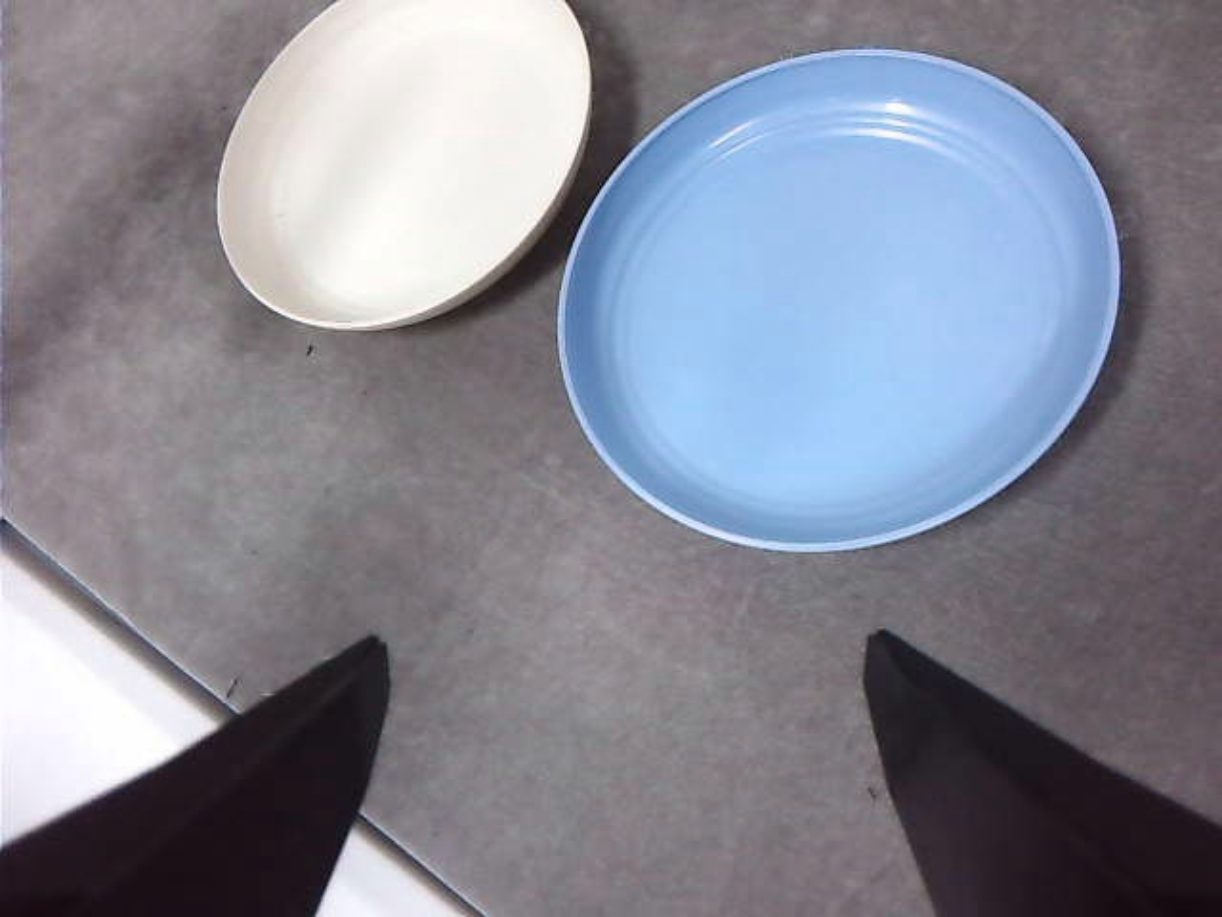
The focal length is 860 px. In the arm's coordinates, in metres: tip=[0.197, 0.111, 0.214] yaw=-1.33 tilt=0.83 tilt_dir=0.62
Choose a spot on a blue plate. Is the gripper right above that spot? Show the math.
Blue plate: pixel (841, 295)
Where the gripper would land: (834, 748)
Offset right in the picture: about 0.017 m
Offset up in the picture: about 0.166 m
Picture right, in the arm's axes = (cos(yaw), sin(yaw)) = (cos(-1.33), sin(-1.33)) = (0.238, -0.971)
Picture up, in the arm's axes = (-sin(yaw), cos(yaw)) = (0.971, 0.238)
Move = offset right * picture right + offset up * picture up = 0.017 * (0.238, -0.971) + 0.166 * (0.971, 0.238) = (0.165, 0.023) m
New position = tip + move = (0.197, 0.111) + (0.165, 0.023) = (0.362, 0.134) m
Distance to move = sqrt(0.165^2 + 0.023^2) = 0.167 m
Lined up (within 0.02 m)? 0.167 >= 0.02, so no
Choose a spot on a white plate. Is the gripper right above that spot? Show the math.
White plate: pixel (403, 155)
Where the gripper would land: (834, 748)
Offset right in the picture: about -0.182 m
Offset up in the picture: about 0.274 m
Picture right, in the arm's axes = (cos(yaw), sin(yaw)) = (cos(-1.33), sin(-1.33)) = (0.238, -0.971)
Picture up, in the arm's axes = (-sin(yaw), cos(yaw)) = (0.971, 0.238)
Move = offset right * picture right + offset up * picture up = -0.182 * (0.238, -0.971) + 0.274 * (0.971, 0.238) = (0.223, 0.242) m
New position = tip + move = (0.197, 0.111) + (0.223, 0.242) = (0.420, 0.353) m
Distance to move = sqrt(0.223^2 + 0.242^2) = 0.329 m
Lined up (within 0.02 m)? 0.329 >= 0.02, so no
